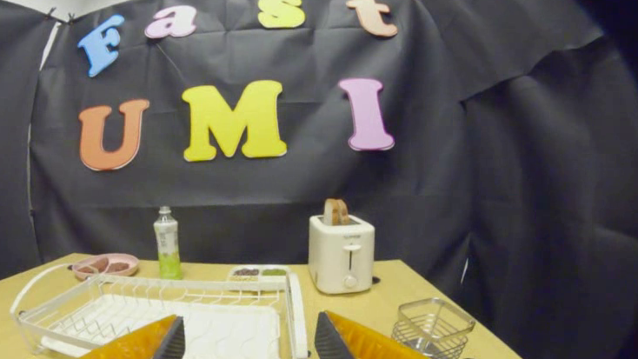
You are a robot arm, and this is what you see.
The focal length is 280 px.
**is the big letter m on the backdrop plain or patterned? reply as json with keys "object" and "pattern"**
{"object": "letter m", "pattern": "plain"}

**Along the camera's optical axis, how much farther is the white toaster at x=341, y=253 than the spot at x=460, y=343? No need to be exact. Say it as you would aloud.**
thirty-two centimetres

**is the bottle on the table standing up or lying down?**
it's standing upright.

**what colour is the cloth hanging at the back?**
black

